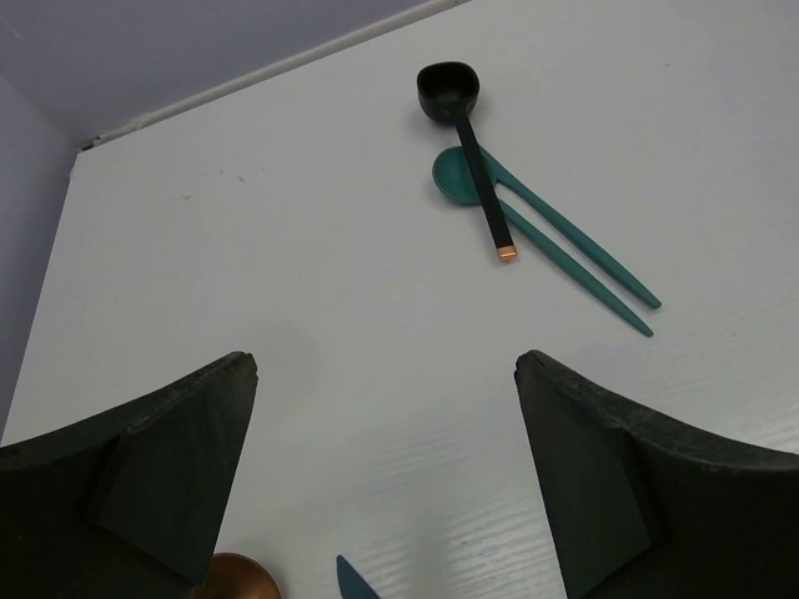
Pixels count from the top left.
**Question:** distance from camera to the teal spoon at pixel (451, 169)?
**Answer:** approximately 12.9 in

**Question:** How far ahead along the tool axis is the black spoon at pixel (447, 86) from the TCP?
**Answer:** approximately 11.0 in

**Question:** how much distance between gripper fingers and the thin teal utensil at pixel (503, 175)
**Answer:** approximately 8.6 in

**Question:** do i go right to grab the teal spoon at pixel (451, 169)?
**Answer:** yep

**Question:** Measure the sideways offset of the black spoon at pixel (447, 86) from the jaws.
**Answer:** right by 1.6 in

